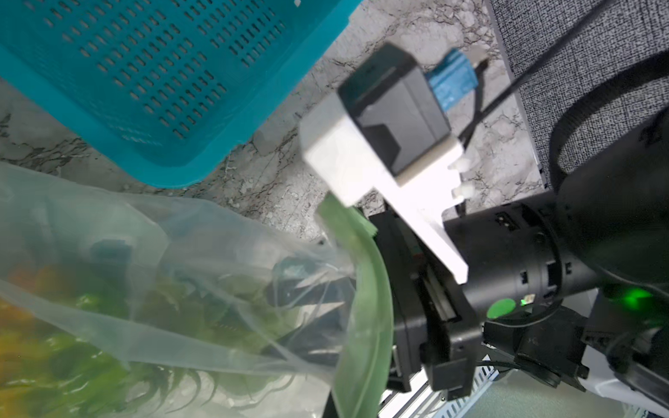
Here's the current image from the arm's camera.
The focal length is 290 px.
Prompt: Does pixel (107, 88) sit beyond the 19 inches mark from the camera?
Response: No.

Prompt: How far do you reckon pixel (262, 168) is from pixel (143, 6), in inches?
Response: Approx. 6.6 inches.

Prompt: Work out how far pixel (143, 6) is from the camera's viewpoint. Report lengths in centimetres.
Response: Approx. 27.4 centimetres.

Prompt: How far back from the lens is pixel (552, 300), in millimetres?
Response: Approx. 139 millimetres.

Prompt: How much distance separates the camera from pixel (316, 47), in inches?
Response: Approx. 9.4 inches.

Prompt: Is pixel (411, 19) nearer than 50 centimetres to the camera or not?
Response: Yes.

